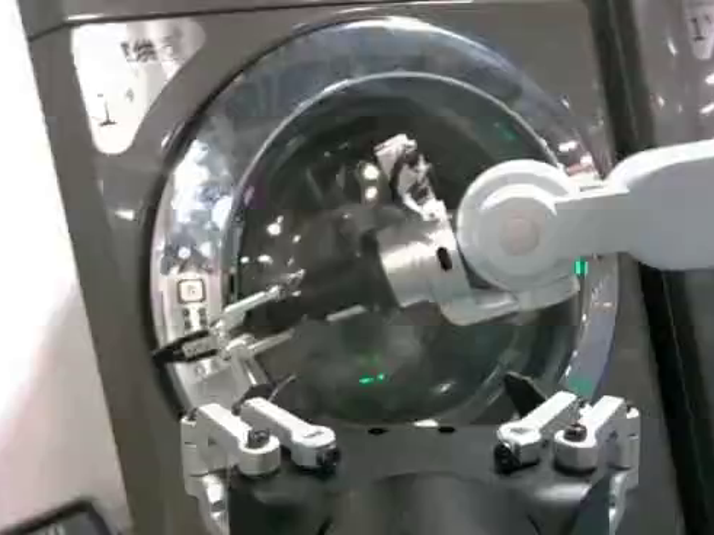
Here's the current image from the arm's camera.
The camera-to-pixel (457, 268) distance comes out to 13.5 in.
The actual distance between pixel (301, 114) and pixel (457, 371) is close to 14.1 in.
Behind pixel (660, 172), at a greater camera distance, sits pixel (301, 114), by 8.0 in.
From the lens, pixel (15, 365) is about 43.7 in away.
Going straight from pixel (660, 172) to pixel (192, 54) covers 16.8 in.
